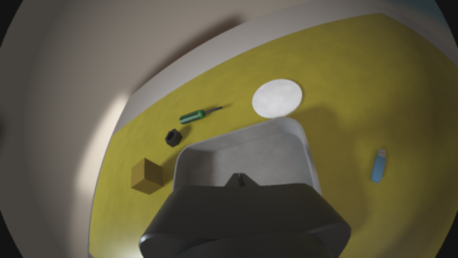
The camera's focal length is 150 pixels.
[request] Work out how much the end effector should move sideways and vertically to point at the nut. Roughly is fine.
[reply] Move 5 inches left and 0 inches up.
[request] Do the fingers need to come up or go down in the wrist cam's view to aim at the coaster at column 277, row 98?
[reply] Needs to go up.
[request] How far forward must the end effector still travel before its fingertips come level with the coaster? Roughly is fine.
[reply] 6 inches forward.
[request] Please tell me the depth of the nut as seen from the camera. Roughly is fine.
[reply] Approximately 13 inches.
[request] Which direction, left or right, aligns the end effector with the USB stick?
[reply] The USB stick? right.
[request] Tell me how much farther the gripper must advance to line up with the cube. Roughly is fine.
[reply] 4 inches more.
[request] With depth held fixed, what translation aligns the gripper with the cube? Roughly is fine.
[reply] About 7 inches left and 2 inches down.
